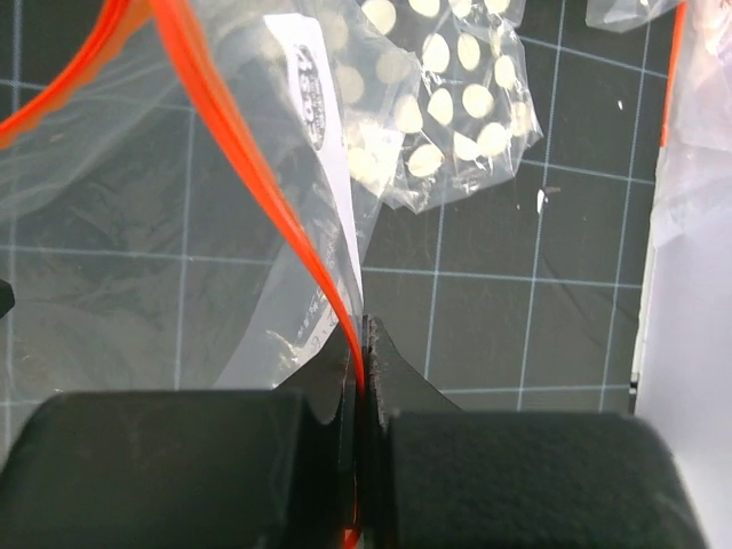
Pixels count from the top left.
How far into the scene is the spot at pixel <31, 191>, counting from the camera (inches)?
11.8 inches.
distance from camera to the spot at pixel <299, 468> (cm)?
4.1 centimeters.
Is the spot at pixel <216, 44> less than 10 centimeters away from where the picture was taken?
No.
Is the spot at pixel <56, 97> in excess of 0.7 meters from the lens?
No.
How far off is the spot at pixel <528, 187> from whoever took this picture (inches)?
16.4 inches.
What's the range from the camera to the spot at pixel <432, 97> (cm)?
36.3 centimeters.
